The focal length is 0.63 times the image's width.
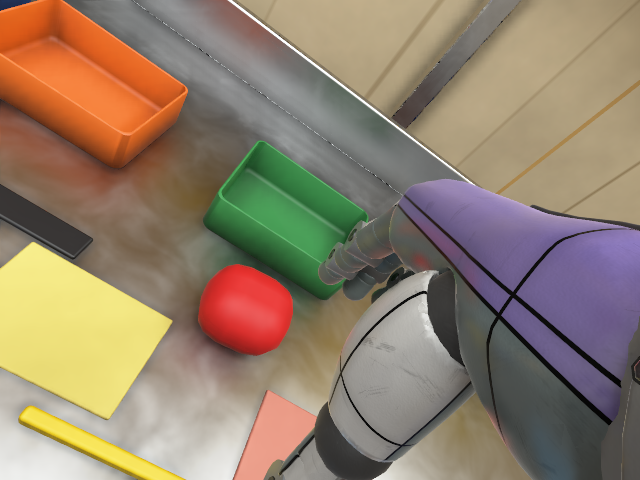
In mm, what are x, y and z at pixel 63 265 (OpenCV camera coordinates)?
(-201, 20, 322)

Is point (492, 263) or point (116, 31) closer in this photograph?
point (492, 263)

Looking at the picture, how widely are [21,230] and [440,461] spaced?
1.418ft

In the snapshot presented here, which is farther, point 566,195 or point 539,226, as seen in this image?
point 566,195

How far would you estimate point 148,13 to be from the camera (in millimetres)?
585

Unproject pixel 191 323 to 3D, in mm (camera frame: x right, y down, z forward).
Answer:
(-111, 72, 355)

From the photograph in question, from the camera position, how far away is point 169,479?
0.27 metres

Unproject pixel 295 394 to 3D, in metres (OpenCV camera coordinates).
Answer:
(-0.022, 0.139, 0.370)

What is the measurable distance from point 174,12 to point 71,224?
37.8 centimetres

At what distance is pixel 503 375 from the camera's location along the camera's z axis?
0.07m

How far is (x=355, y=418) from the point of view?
0.10m

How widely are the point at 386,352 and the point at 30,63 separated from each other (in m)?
0.49

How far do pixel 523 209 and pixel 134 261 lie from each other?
0.34m

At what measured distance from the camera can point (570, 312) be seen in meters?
0.06

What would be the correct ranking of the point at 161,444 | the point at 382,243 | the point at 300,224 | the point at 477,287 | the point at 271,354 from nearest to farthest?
the point at 477,287, the point at 382,243, the point at 161,444, the point at 271,354, the point at 300,224

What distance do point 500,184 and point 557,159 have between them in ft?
0.46

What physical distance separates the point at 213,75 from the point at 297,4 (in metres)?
0.47

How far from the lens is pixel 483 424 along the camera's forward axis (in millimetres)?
475

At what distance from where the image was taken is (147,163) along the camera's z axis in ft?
1.41

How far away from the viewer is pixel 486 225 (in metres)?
0.09

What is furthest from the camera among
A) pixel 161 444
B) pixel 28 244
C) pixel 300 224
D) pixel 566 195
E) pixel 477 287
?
pixel 566 195

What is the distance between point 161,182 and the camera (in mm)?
425

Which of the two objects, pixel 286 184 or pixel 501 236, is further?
pixel 286 184
